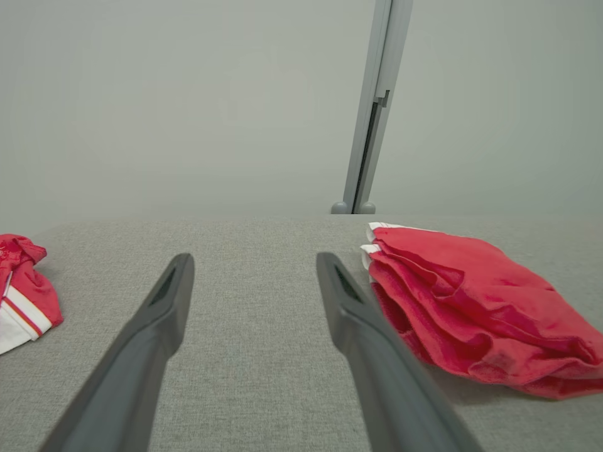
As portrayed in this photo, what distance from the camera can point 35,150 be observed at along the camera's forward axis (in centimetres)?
62.8

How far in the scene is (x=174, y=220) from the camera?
429 millimetres

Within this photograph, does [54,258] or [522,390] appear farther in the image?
[54,258]

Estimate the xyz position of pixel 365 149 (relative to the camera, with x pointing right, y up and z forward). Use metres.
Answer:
(0.149, 0.182, 0.763)

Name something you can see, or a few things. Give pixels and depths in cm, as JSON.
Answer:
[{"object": "folded garment", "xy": [477, 307], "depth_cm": 21.8}]

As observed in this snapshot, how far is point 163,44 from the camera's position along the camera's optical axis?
1.897 feet

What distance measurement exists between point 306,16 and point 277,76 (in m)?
0.116

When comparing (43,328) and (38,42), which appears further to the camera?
(38,42)

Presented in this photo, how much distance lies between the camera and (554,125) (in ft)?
2.537

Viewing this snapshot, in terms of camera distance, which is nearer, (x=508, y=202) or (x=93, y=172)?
(x=93, y=172)

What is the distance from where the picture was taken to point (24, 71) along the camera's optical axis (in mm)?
551

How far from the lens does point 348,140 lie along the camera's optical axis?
73.1 centimetres

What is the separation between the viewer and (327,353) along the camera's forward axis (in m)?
0.237

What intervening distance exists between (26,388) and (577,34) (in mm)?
1036

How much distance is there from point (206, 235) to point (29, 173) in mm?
600

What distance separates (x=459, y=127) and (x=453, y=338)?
66.7cm

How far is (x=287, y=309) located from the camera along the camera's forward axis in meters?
0.274

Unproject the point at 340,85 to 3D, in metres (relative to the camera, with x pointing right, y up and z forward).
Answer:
(0.078, 0.294, 0.669)
